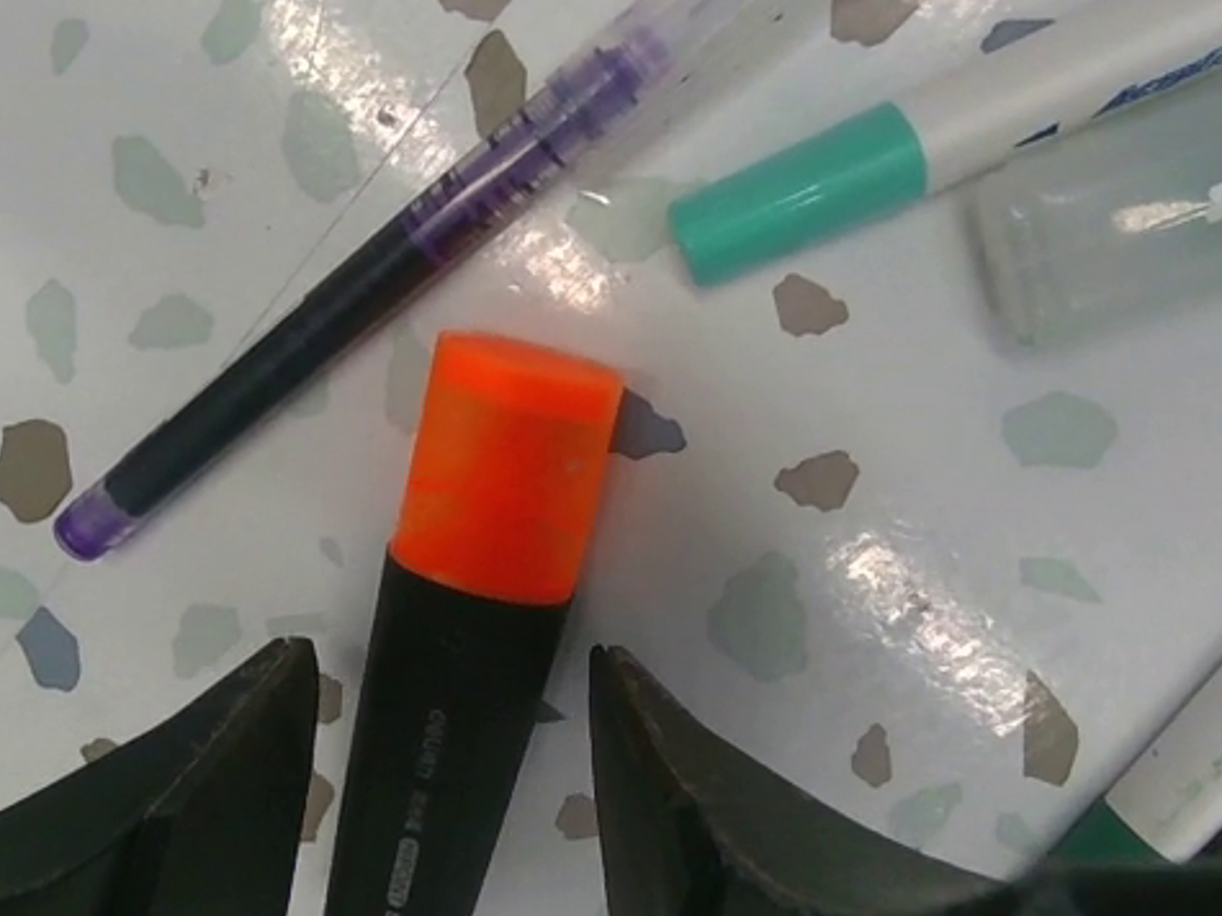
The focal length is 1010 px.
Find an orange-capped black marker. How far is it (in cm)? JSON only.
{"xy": [497, 472], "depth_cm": 13.1}
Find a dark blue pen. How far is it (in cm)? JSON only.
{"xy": [364, 312], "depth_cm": 14.1}
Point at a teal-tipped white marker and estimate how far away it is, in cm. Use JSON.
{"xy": [827, 171], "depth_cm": 12.3}
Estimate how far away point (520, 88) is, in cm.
13.5
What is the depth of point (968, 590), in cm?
14.2
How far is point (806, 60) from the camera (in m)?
0.127
